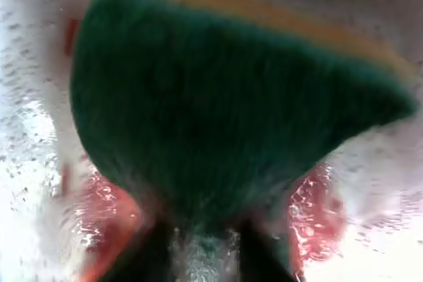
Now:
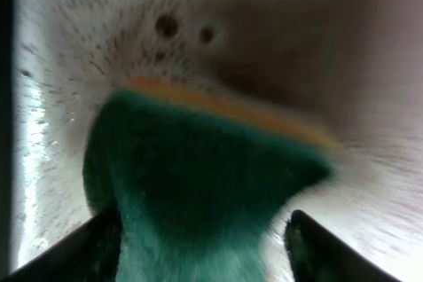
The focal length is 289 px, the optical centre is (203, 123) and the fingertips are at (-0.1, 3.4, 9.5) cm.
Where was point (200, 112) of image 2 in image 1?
[234, 16]
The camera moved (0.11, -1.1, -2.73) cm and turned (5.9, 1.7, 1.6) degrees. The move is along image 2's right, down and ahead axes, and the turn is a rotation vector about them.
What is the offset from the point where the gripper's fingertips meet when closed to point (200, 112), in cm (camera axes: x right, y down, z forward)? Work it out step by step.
In image 1: (234, 16)
Lens distortion: small
Without the rotation = (234, 16) rotated by (-5.9, -1.7, -1.6) degrees = (222, 48)
Disparity in y = 48 − 112 = -64 px
Pixels from centre = 48 − 123 = -75 px
Depth = (focal length × move down − pixels from centre × move ahead) ÷ disparity = (289 × (-1.1) − (-75) × (-2.73)) ÷ (-64) = (-317.9 − 204.75) ÷ (-64) = -522.65 ÷ (-64) = 8.2 cm
Right of the camera = (x − centre x) × depth ÷ focal length = (200 − 203) × 8.2 ÷ 289 = -0.1 cm
Down from the camera = (y − centre y) × depth ÷ focal length = (112 − 123) × 8.2 ÷ 289 = -0.3 cm
From the fingertips = (right, down, depth) − fingertips = (-0.1, -0.3, 8.2) − (-0.1, 3.4, 9.5) = (0.0, -3.7, -1.3) cm
Between the fingers? no
